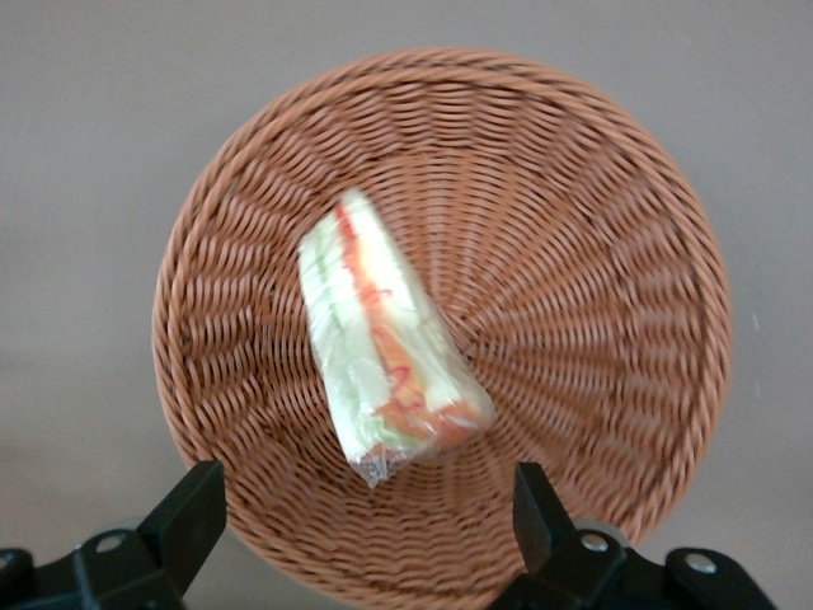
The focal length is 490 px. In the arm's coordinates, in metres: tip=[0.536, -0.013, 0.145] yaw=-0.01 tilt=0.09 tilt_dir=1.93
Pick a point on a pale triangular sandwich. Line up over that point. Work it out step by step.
Pale triangular sandwich: at (381, 347)
Going straight down, the gripper lands at: (376, 455)
Gap right in the image ≈ 0.001 m
Gap up in the image ≈ 0.036 m
Image right, in the arm's axes = (cos(yaw), sin(yaw)) = (cos(-0.01), sin(-0.01)) = (1.000, -0.010)
Image up, in the arm's axes = (-sin(yaw), cos(yaw)) = (0.010, 1.000)
Move = gap right * image right + gap up * image up = 0.001 * (1.000, -0.010) + 0.036 * (0.010, 1.000) = (0.001, 0.036) m
Target = tip + move = (0.536, -0.013) + (0.001, 0.036) = (0.537, 0.023) m
Length of the move = sqrt(0.001^2 + 0.036^2) = 0.036 m
Lined up before the move (within 0.02 m)? 0.036 >= 0.02, so no
